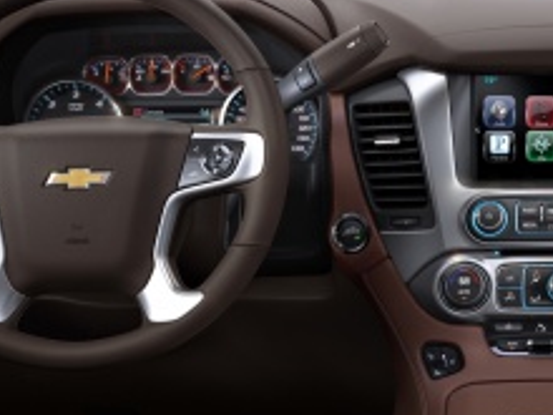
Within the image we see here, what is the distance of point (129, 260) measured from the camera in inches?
112

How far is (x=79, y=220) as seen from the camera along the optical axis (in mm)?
2855

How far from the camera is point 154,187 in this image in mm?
2847

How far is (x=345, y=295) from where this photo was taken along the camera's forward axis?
366cm

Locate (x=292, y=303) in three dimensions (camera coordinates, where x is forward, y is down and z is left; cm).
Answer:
(370, 17, -3)

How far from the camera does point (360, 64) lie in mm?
2946

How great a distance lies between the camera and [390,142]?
3.54 metres

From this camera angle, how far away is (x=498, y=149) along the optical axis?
3537 millimetres

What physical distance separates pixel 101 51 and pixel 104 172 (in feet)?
2.35

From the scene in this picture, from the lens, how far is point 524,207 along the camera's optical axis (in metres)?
3.48

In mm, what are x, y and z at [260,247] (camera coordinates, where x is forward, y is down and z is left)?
(2856, 56, 22)

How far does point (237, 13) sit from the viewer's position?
11.1ft

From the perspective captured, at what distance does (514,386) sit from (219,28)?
0.95m

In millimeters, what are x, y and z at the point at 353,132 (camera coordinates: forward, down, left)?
(3552, -132, -134)

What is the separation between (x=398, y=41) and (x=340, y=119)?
17 cm

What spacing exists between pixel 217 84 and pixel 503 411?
0.75 meters
